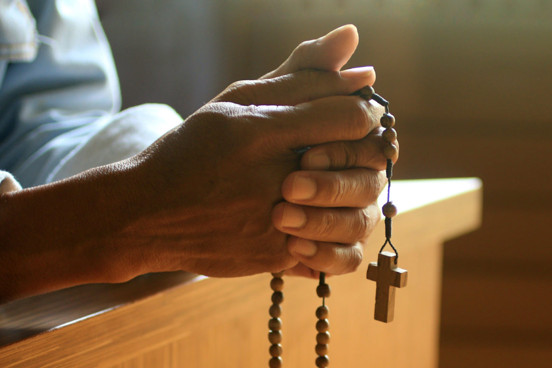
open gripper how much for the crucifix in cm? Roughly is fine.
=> approximately 2 cm
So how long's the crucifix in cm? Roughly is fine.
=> approximately 4 cm
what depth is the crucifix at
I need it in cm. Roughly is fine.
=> approximately 45 cm
